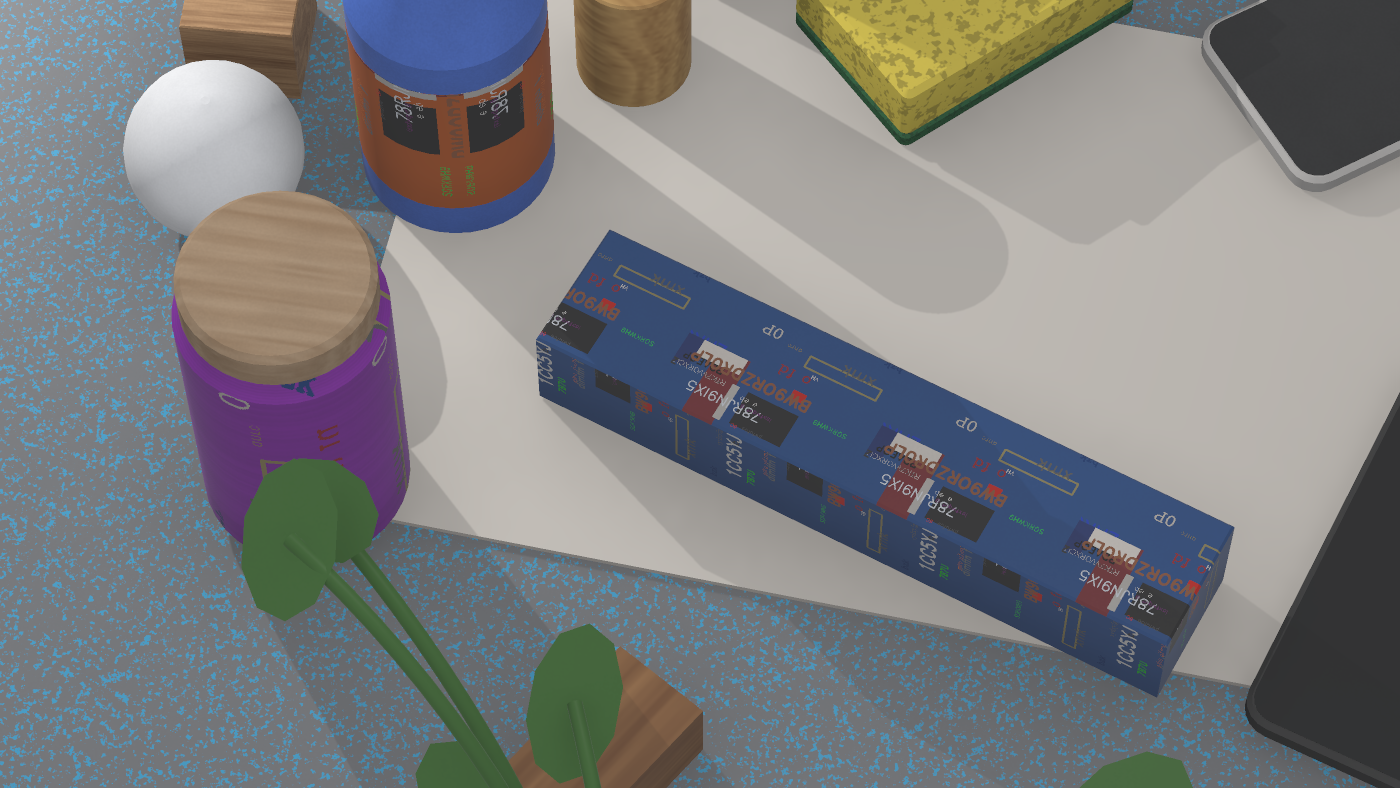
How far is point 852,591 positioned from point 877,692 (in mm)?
34

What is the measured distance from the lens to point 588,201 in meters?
1.41

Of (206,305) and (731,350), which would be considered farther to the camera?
(731,350)

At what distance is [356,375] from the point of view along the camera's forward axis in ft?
4.14

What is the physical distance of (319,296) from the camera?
49.30 inches

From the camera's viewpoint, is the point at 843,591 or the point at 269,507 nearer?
the point at 269,507

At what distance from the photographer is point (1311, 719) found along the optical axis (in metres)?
1.31

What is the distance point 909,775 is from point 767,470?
0.10 meters

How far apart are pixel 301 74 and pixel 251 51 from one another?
2.4cm

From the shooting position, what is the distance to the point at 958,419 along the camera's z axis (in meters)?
1.33

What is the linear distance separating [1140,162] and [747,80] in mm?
130

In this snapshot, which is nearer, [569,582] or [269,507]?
[269,507]

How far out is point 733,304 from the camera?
1.35m

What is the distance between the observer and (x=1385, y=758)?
51.43 inches

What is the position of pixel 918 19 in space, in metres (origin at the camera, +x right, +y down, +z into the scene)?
(0.070, -0.120, 1.411)

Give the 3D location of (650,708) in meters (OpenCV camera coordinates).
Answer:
(-0.015, 0.092, 1.297)

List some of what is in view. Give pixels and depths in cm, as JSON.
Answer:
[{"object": "box", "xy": [884, 461], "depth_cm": 132.4}, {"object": "ball", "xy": [210, 141], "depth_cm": 136.3}]

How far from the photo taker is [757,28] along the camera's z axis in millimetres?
1446
